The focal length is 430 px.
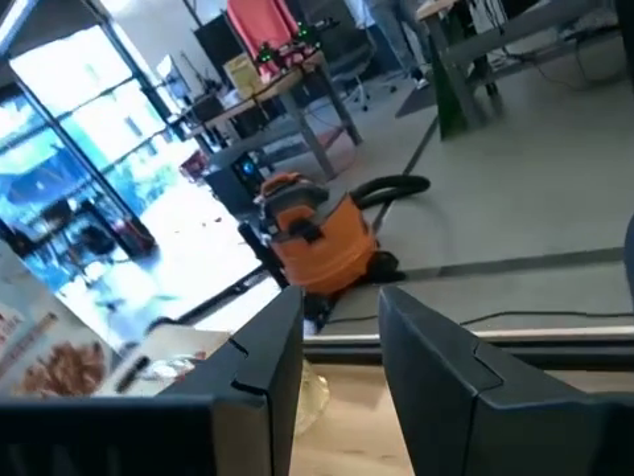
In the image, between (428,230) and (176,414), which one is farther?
(428,230)

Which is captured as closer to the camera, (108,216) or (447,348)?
(447,348)

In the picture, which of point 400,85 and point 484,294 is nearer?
point 484,294

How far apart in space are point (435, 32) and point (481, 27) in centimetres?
26.7

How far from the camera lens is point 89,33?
132.76 inches

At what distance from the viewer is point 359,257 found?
2027 mm

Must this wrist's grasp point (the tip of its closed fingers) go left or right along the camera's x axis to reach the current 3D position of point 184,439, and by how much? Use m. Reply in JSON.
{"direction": "left", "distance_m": 0.020}

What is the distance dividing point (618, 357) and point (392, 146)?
126.39 inches

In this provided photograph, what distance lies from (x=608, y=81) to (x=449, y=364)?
2948 mm

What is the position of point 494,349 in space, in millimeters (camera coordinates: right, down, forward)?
(30, 19, 72)

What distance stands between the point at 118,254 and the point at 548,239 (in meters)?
3.125

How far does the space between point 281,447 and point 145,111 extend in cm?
398.9

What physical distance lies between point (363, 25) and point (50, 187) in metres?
2.809

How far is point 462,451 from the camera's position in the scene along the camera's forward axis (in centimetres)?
6.2

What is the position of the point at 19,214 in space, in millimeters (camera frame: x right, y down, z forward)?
(-2203, -171, 3127)

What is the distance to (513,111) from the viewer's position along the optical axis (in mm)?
2736

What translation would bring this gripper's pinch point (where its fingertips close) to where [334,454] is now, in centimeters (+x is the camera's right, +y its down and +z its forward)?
(0.7, 17.4, 27.2)

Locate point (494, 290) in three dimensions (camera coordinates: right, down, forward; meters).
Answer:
(0.670, 0.197, 1.625)

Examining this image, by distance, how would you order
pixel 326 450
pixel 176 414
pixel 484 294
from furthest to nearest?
pixel 484 294 > pixel 326 450 > pixel 176 414

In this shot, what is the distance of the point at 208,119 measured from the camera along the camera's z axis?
2.894 metres

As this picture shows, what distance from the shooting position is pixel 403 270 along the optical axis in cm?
203.7

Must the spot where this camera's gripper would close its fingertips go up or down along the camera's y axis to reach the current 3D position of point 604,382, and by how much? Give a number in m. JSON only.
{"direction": "down", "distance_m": 0.086}

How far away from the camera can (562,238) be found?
1647 millimetres

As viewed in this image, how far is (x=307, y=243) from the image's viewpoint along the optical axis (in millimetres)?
2006

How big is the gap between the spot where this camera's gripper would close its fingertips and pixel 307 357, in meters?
0.406

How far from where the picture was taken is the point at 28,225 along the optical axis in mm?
3155

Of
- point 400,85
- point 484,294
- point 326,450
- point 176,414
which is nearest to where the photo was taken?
point 176,414
